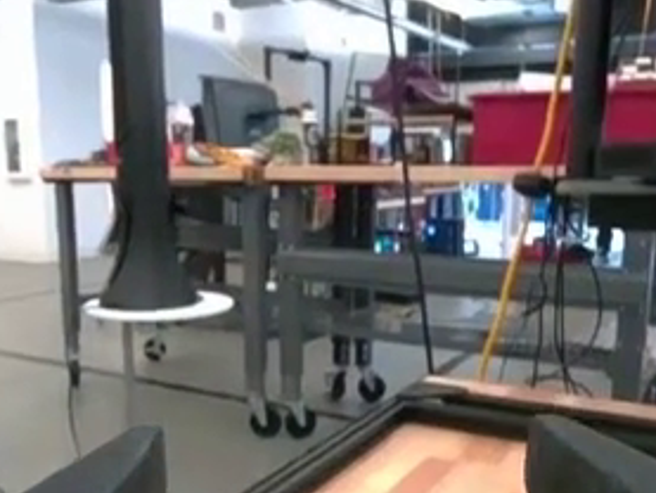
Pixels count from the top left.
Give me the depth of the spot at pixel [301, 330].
2.8 metres or so.
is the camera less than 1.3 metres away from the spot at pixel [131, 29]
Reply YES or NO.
NO.
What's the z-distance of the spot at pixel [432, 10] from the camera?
About 5.7 metres.
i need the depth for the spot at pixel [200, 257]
Estimated at 3.7 metres.
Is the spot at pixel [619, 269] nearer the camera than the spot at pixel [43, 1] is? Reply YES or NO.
YES.
